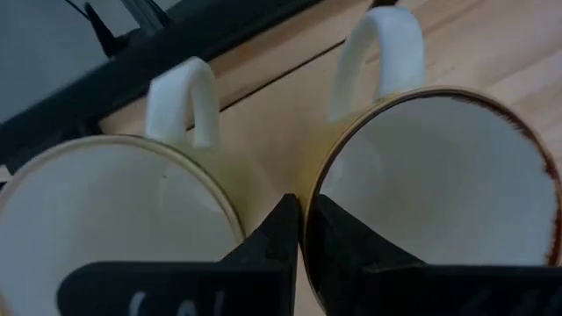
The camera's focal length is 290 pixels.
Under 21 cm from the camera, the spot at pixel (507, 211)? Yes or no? Yes.
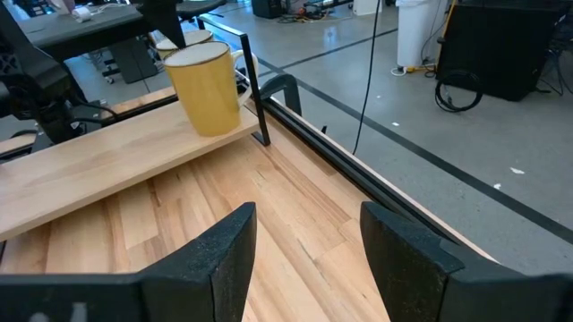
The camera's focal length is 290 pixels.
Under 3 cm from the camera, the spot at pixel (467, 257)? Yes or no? No.
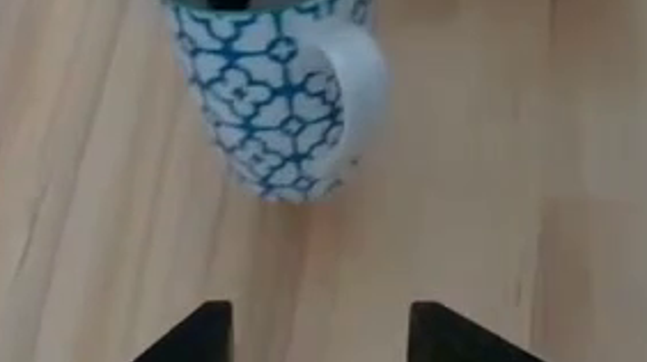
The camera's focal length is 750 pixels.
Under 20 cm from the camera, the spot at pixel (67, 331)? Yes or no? No.
